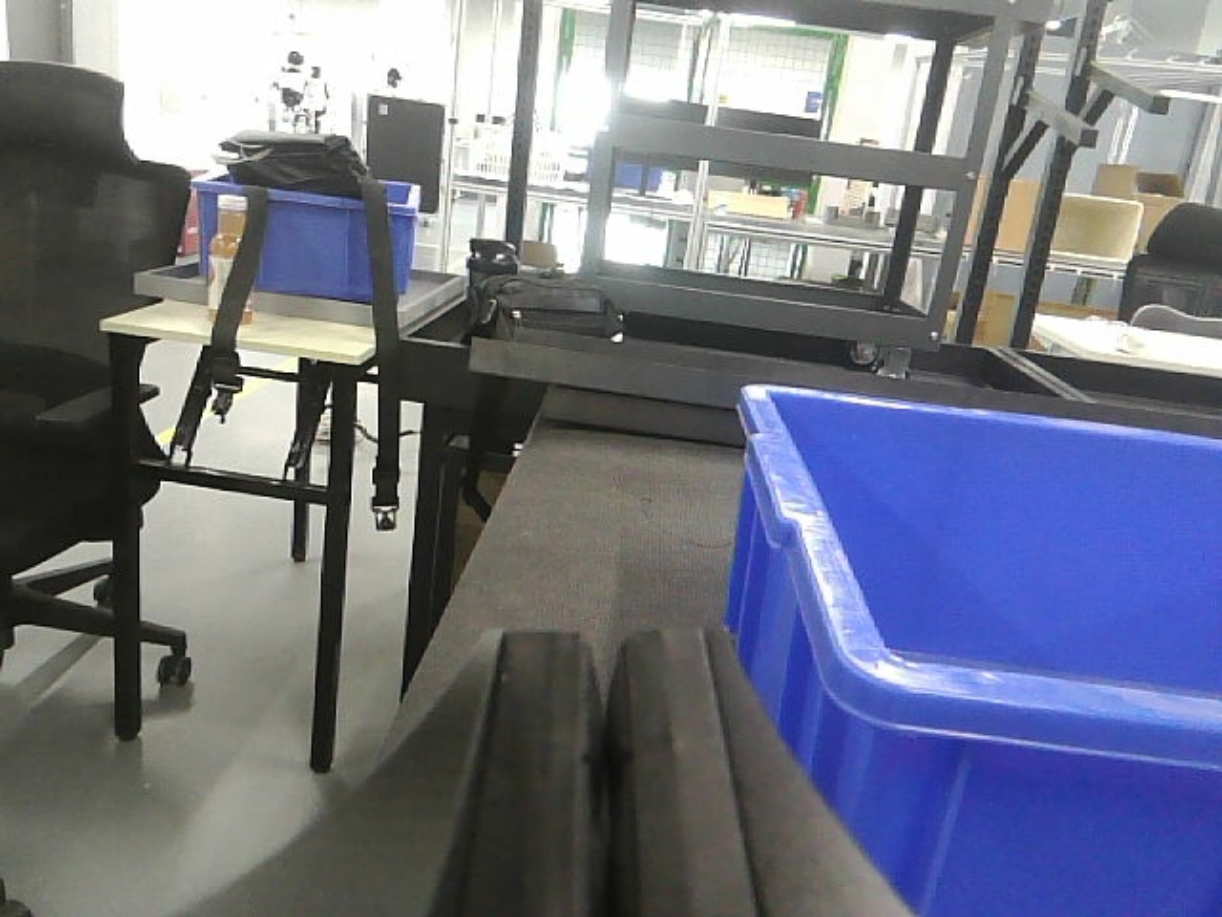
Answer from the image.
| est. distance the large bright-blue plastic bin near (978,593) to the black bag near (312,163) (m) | 1.187 |
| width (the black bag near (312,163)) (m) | 0.084 |
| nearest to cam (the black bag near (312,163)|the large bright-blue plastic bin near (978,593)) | large bright-blue plastic bin |
